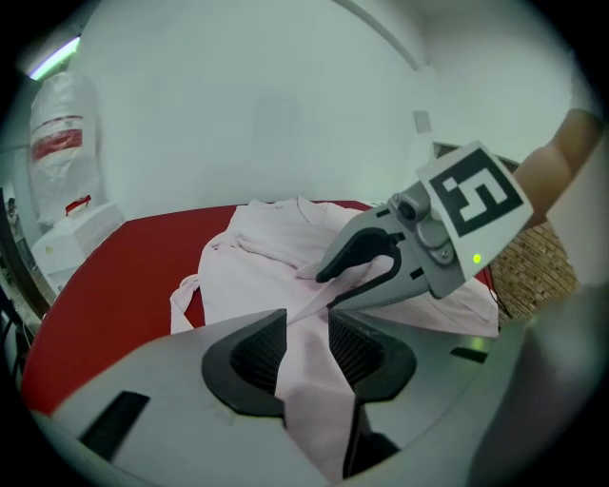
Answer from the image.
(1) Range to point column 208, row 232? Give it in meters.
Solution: 0.322 m
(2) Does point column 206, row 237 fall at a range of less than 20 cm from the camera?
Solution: No
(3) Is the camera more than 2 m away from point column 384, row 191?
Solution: No
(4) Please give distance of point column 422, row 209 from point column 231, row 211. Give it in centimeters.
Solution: 54.2 cm
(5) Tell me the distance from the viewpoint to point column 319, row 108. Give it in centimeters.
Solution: 54.4 cm
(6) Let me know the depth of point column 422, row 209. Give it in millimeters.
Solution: 93 mm
